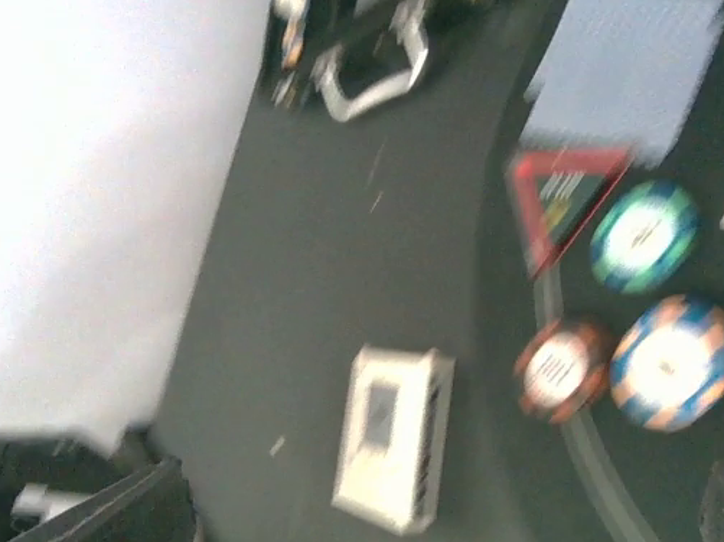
[request] Where does the white card box seen at column 390, row 460 sit, left or right, with respect to the gripper? Tell me briefly.
[reply] Easy: left.
[request] Is the white card box seen at column 390, row 460 still farther away than 80 millimetres along the line the tool tip is pointing? Write 1 for yes and 0 for no.
[reply] 1
